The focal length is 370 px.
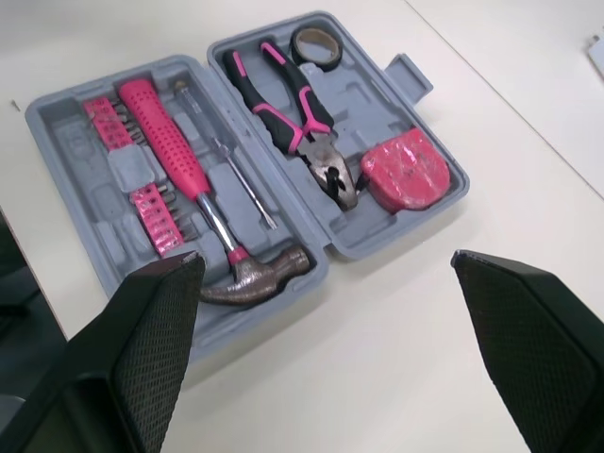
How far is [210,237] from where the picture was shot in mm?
227

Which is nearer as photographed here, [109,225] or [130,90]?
[109,225]

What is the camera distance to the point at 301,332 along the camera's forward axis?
22.6 cm

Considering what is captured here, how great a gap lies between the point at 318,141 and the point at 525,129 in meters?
0.195

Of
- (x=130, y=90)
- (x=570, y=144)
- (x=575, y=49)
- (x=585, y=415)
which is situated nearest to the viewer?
(x=585, y=415)

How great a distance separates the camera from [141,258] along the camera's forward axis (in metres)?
0.220

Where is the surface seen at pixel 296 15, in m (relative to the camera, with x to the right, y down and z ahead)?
(-0.006, -0.192, 0.329)

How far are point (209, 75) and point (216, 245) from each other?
13.2 cm

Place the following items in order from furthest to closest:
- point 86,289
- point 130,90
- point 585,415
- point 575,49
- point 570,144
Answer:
point 575,49
point 570,144
point 130,90
point 86,289
point 585,415

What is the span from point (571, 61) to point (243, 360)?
423 millimetres

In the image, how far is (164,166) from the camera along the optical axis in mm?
242

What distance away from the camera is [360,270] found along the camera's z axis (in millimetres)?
246

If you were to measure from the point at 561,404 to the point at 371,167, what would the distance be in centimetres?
21.2

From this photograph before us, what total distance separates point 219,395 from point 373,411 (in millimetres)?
90

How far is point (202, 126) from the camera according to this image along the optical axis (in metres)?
0.261

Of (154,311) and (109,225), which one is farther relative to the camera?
(109,225)

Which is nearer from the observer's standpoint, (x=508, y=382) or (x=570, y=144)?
(x=508, y=382)

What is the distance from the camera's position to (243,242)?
229 millimetres

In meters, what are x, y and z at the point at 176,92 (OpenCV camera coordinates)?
(-0.093, -0.100, 0.269)

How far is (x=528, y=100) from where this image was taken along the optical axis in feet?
1.106

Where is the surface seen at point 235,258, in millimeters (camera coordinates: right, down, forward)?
(-41, 18, 223)

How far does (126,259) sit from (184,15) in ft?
0.725

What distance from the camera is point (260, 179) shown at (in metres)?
0.247
